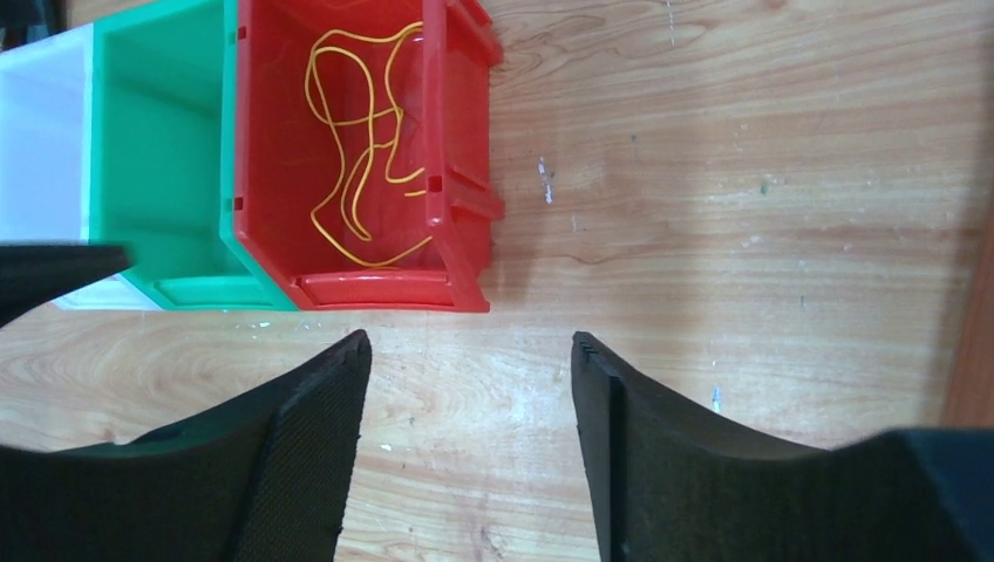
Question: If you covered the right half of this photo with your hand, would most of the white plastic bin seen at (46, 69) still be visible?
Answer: yes

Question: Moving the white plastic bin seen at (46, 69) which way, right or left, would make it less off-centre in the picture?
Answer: right

